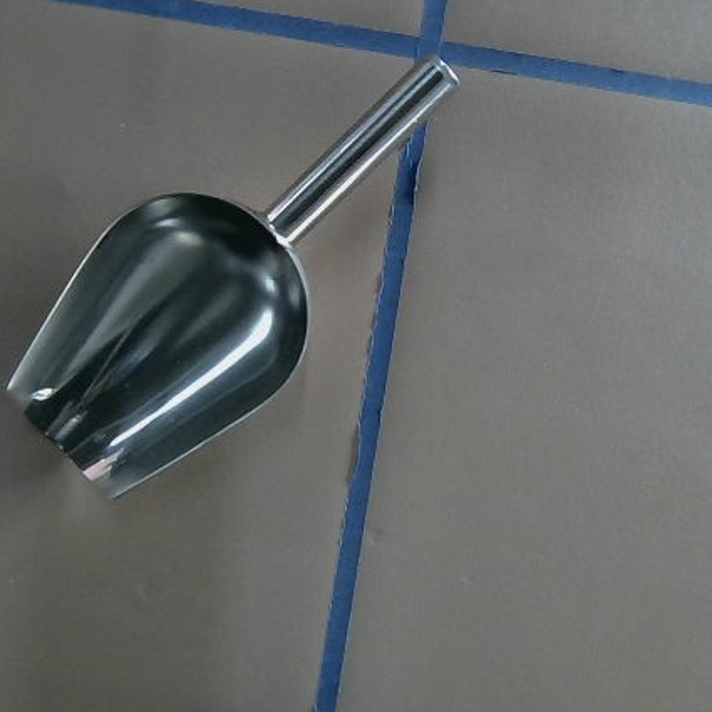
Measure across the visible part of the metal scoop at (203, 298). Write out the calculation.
Real size ≈ 23.5 cm
Endpoints: (57, 445), (441, 61)
Apparent size = sqrt((441 - 57)^2 + (445 - 61)^2) = 543 px
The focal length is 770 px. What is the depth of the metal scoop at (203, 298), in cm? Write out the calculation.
Depth = focal length * real size / apparent size = 770 * 23.5 / 543 = 33.3 cm
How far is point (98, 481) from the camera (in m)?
0.35
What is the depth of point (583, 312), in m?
0.37
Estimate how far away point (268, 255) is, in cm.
32.1
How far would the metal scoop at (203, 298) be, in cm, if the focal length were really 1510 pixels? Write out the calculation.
Depth = focal length * real size / apparent size = 1510 * 23.5 / 543 = 65.3 cm
